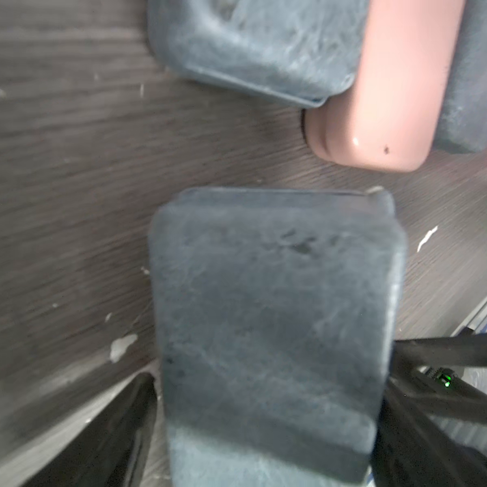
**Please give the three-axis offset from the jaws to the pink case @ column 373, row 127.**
Right by 46 mm, up by 75 mm, forward by 50 mm

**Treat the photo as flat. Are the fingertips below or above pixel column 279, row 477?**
Above

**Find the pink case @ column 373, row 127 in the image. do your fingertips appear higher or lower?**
Lower

